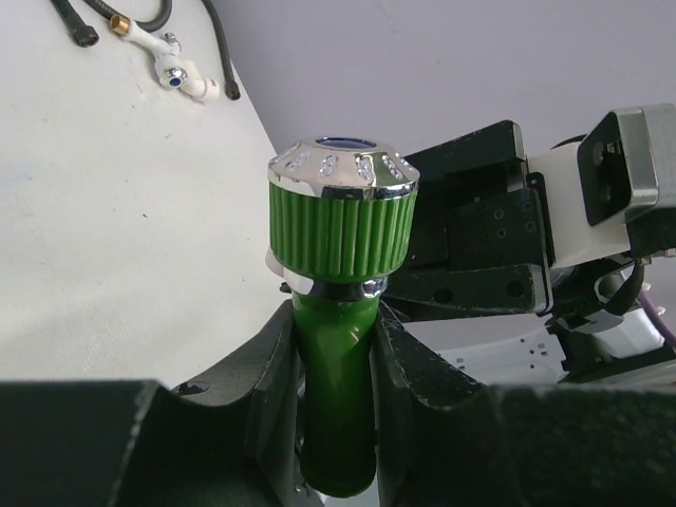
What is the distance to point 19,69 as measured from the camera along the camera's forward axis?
1.265 ft

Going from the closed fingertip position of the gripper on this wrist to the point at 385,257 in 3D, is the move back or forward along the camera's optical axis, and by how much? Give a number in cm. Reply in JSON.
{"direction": "back", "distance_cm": 4.6}

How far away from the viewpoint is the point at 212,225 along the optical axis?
0.547m

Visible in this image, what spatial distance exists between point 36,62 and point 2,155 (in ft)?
0.411

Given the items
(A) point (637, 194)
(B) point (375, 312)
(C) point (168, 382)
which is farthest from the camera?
(C) point (168, 382)

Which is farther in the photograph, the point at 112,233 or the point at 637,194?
the point at 112,233

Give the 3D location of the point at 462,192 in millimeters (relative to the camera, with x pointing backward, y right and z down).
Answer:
(-230, 68, -37)

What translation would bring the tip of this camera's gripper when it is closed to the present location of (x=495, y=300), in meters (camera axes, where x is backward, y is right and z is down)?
(-0.042, 0.074, 0.002)

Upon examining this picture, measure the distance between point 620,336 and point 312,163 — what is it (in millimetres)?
462

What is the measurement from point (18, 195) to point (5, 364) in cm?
14.0

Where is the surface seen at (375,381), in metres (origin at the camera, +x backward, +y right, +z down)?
(-0.111, 0.009, 0.033)

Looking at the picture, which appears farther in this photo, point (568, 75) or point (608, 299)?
point (568, 75)

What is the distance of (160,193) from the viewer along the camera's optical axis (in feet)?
1.586

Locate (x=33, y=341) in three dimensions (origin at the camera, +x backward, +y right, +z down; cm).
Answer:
(-30.9, -23.2, 6.2)

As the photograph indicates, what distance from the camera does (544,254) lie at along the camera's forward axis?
195 mm

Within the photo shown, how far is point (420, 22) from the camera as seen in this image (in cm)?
70.6

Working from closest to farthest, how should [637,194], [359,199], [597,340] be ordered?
[359,199]
[637,194]
[597,340]

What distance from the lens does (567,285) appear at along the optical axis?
0.295 m

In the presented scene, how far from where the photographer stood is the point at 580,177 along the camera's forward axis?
0.194m

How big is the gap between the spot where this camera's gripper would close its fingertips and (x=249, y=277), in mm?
443

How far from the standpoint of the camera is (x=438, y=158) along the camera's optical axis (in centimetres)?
21.4

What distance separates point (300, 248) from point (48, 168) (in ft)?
1.254

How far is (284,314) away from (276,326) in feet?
0.038

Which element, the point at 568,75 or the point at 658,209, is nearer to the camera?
the point at 658,209

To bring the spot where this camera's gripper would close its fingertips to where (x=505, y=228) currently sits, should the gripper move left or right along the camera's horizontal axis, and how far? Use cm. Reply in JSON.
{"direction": "right", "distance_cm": 8.5}

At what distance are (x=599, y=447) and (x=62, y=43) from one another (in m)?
0.575

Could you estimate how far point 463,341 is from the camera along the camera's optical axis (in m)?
0.828
